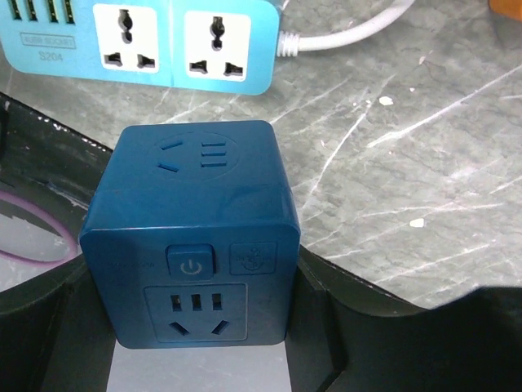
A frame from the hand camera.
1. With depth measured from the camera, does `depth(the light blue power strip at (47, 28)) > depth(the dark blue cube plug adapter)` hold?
yes
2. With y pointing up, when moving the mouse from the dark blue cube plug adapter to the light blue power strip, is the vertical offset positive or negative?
positive
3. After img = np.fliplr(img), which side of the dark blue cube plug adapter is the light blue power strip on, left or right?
right
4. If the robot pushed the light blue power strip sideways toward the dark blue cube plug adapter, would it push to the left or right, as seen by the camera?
right
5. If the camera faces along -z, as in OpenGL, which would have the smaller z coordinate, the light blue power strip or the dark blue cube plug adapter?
the light blue power strip
